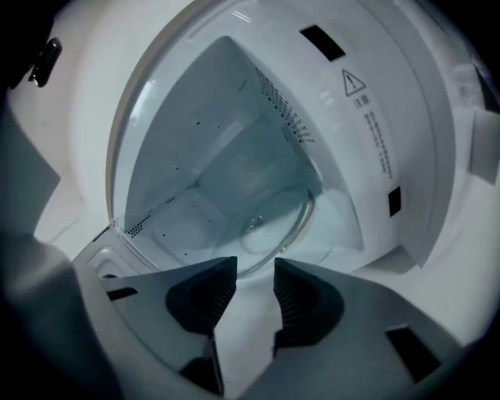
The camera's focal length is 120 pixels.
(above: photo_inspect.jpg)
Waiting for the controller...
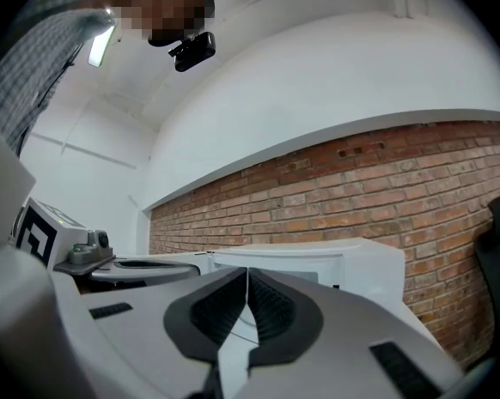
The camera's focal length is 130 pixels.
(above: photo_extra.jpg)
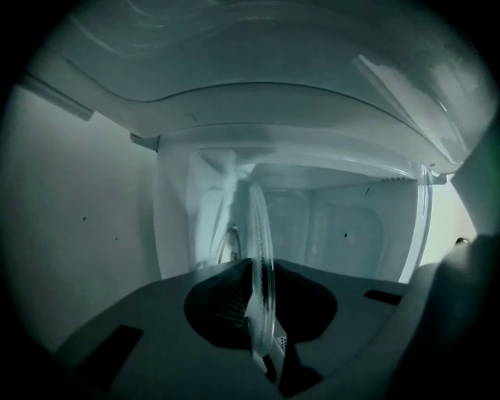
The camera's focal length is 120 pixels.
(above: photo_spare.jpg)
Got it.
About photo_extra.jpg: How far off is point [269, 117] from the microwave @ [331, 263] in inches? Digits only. 28.3
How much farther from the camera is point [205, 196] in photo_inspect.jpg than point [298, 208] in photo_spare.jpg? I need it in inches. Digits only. 3.3
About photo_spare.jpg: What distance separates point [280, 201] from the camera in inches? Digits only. 10.5
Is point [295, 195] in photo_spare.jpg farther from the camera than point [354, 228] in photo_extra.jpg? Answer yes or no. No.
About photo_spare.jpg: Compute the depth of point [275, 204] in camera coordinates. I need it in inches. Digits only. 10.5
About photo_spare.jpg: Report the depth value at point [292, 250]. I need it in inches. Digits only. 10.3
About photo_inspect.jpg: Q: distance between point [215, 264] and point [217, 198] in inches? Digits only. 11.6
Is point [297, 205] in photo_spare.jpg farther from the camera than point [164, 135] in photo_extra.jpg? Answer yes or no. No.
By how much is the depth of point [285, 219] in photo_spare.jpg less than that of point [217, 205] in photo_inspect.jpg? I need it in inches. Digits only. 3.9
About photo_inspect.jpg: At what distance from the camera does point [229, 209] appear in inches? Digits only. 14.4
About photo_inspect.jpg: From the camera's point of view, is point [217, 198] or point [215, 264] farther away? point [217, 198]
